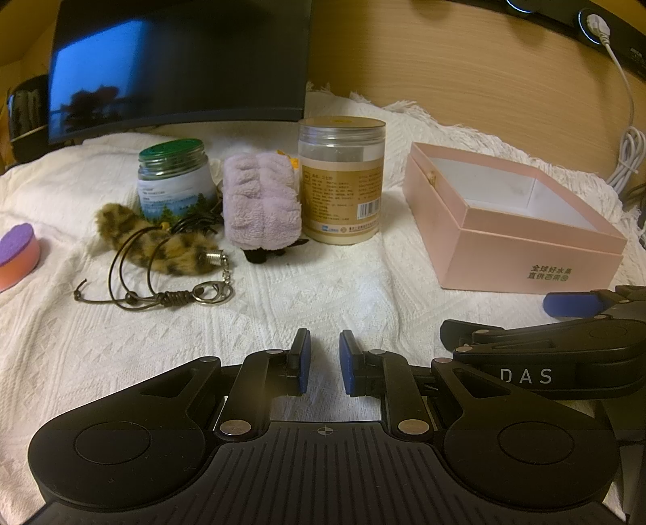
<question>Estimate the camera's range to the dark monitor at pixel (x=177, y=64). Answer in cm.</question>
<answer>roughly 32.4 cm</answer>
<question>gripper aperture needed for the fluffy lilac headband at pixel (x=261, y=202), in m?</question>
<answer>roughly 0.053 m</answer>
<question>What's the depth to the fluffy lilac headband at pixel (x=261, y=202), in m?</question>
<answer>roughly 0.202 m</answer>
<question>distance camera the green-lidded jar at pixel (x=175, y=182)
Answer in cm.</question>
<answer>roughly 23.5 cm</answer>
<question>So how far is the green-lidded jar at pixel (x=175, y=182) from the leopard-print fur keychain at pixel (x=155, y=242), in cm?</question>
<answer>roughly 6.0 cm</answer>
